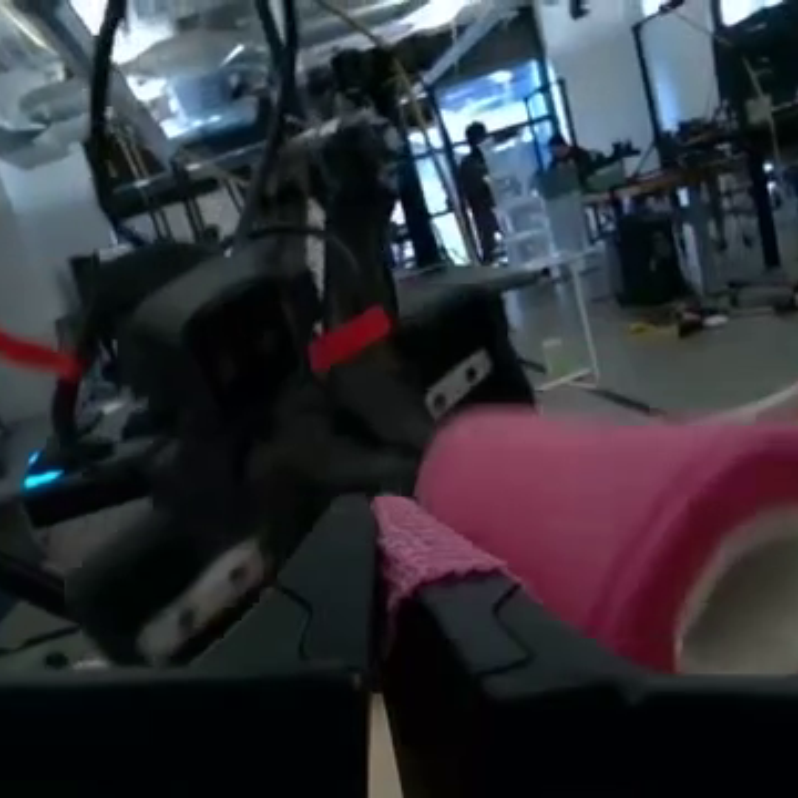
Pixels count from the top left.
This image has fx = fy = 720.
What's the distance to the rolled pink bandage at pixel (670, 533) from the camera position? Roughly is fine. 99 mm
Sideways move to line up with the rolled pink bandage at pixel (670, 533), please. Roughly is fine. right 41 mm
